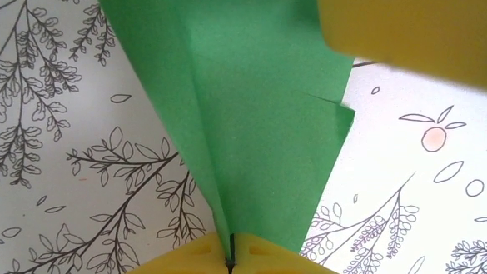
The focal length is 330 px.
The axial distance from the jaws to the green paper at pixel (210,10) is 2.5 cm.
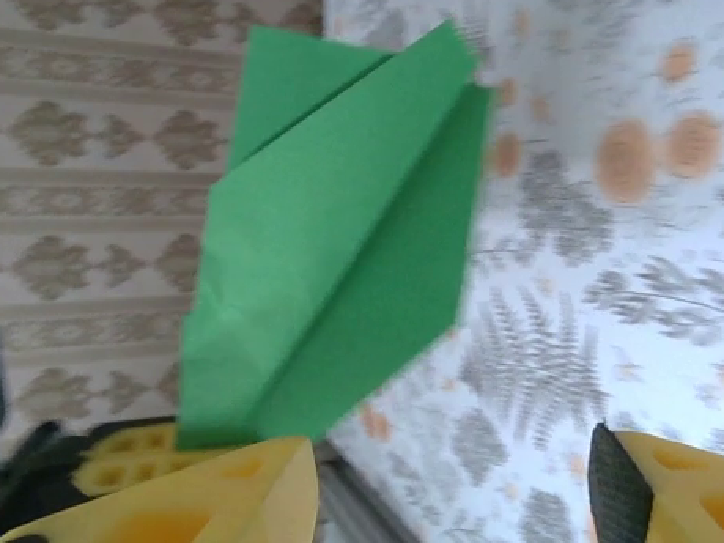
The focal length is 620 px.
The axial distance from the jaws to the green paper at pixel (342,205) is 12.0 cm.
